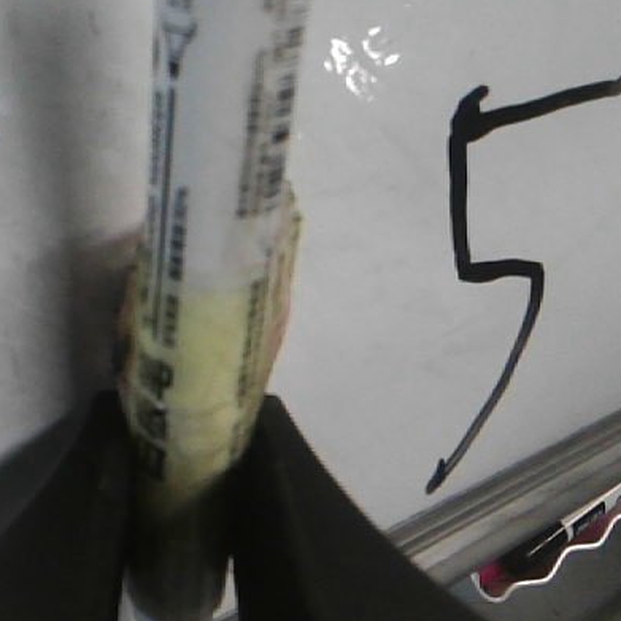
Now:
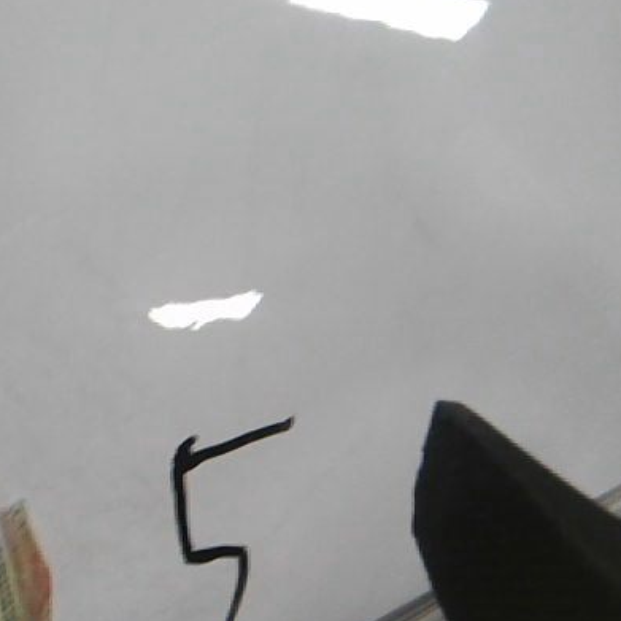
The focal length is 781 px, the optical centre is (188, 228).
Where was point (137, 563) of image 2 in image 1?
[391, 273]
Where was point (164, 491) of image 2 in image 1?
[436, 169]
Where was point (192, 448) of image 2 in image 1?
[481, 106]
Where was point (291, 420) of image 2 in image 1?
out of view
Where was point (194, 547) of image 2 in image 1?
[473, 257]
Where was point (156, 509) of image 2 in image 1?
[422, 195]
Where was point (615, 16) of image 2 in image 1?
out of view
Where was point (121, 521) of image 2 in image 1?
[371, 209]
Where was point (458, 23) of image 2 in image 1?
out of view
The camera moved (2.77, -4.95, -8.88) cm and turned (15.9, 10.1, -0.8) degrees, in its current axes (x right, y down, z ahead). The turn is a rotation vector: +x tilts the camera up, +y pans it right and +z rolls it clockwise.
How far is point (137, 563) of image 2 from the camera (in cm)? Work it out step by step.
Match in image 1: (391, 273)
Lens distortion: small
Corrected for the turn = (391, 273) rotated by (-15.9, -10.1, 0.8) degrees = (253, 498)
Shift in x = 253 − 137 = 116 px
Pixels from centre = 253 − 188 = 65 px
Depth = (focal length × move right − pixels from centre × move ahead) ÷ shift = (781 × 2.77 − 65 × (-8.88)) ÷ 116 = (2163.37 − (-577.2)) ÷ 116 = 2740.57 ÷ 116 = 23.6 cm
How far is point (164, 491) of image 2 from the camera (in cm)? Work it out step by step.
Match in image 1: (436, 169)
Lens distortion: small
Corrected for the turn = (436, 169) rotated by (-15.9, -10.1, 0.8) degrees = (293, 389)
Shift in x = 293 − 164 = 129 px
Pixels from centre = 293 − 188 = 105 px
Depth = (focal length × move right − pixels from centre × move ahead) ÷ shift = (781 × 2.77 − 105 × (-8.88)) ÷ 129 = (2163.37 − (-932.4)) ÷ 129 = 3095.77 ÷ 129 = 24.0 cm
